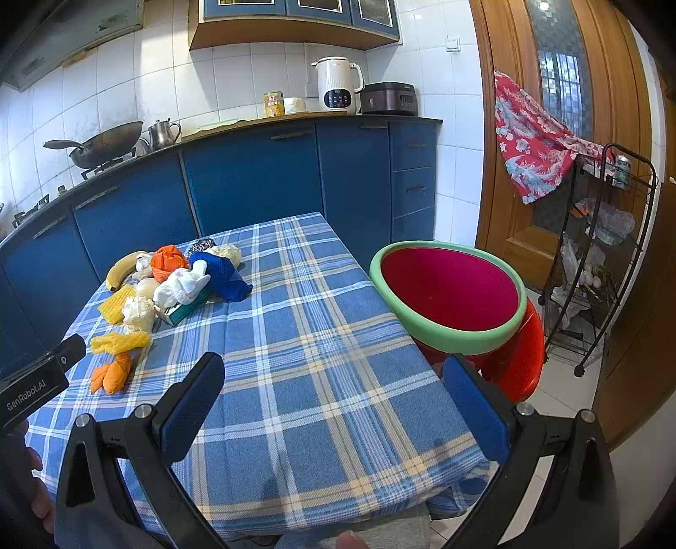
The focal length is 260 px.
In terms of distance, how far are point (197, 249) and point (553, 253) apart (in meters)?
1.395

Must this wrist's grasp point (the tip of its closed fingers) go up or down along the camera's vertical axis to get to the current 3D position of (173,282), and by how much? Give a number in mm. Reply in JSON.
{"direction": "up", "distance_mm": 33}

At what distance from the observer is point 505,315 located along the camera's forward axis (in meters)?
0.360

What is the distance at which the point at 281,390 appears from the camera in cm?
20.4

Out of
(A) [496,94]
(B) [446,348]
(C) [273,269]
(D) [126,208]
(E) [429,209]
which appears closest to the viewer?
(B) [446,348]

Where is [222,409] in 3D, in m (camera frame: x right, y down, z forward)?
(-0.098, 0.111, 0.186)

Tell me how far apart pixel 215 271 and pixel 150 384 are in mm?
154

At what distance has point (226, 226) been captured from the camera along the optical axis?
0.764 meters

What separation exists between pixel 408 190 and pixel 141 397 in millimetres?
1312

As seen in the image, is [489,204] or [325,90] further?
[489,204]

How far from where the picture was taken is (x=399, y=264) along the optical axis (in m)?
0.448

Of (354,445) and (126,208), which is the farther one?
(126,208)

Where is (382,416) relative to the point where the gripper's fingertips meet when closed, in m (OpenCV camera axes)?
(0.035, 0.068, 0.047)

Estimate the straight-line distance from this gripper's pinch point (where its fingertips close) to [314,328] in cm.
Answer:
14.0

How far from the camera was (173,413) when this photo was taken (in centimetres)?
6.2

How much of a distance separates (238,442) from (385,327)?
0.177m

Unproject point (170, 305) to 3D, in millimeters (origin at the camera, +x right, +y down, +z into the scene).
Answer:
(-214, 33, 284)

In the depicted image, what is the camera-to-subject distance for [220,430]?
0.555 ft

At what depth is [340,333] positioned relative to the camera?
25.8cm

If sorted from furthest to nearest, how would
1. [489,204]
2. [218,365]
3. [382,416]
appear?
[489,204], [382,416], [218,365]

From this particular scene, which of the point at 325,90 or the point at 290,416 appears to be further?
the point at 325,90

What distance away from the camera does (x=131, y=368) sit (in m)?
0.219

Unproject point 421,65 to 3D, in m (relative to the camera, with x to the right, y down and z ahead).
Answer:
(0.470, -1.191, 1.014)

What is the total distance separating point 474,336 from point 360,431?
0.179 m

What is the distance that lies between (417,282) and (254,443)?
0.407 m

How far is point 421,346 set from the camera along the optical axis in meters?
0.296

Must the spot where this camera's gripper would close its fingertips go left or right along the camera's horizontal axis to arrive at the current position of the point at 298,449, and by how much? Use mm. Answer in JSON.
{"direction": "left", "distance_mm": 29}
